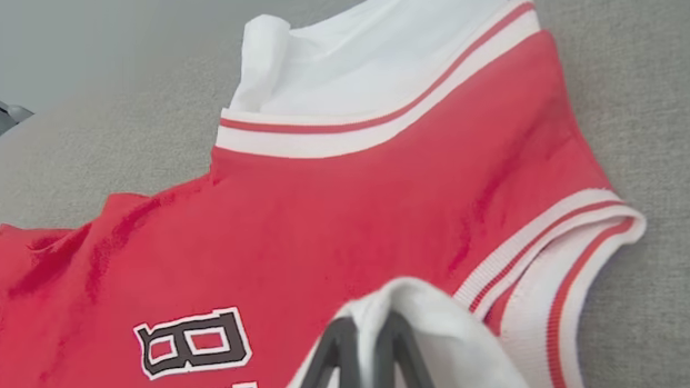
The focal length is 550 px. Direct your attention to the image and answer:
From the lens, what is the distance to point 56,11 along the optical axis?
0.740 metres

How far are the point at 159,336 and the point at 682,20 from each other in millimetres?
239

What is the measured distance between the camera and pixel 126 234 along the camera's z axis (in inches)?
11.50

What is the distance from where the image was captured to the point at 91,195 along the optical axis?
385 mm

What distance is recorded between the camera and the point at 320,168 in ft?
0.741

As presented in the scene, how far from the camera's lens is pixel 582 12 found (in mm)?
212

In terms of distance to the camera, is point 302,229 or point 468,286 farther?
point 302,229

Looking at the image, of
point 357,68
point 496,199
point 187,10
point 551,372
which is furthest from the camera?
point 187,10

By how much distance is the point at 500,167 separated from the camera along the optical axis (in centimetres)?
17.5

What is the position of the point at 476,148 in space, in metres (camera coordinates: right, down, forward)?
(0.043, -0.015, 0.181)

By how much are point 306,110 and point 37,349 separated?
20.7cm

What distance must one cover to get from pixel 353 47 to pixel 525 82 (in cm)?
10.6

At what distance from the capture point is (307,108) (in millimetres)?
247

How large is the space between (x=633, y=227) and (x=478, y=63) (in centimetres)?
7.6

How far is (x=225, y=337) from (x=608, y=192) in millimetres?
152

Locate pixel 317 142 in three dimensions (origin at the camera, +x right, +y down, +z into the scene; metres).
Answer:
(-0.012, -0.021, 0.233)

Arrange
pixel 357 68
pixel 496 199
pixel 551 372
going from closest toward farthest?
pixel 551 372
pixel 496 199
pixel 357 68

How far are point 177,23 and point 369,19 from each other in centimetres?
53.0

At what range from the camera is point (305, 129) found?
0.238 m

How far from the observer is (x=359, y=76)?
0.244 m

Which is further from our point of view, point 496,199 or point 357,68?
point 357,68

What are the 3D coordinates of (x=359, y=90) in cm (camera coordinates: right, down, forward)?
(0.6, -4.3, 23.6)
